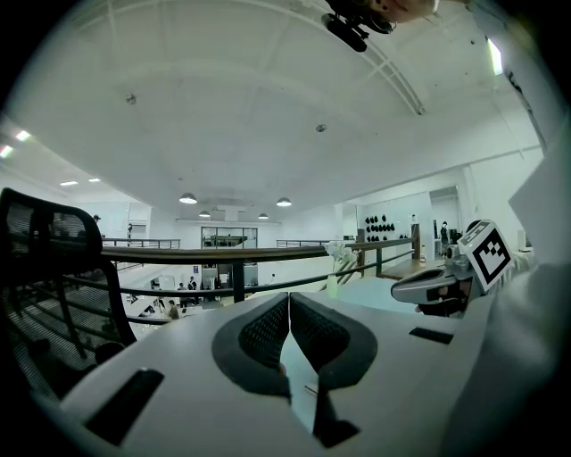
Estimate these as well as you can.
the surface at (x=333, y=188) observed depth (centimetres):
386
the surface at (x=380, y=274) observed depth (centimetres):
113
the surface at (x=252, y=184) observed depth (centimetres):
464
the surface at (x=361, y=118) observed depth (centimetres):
216
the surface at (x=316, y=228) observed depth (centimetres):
464
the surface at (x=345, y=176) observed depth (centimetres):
344
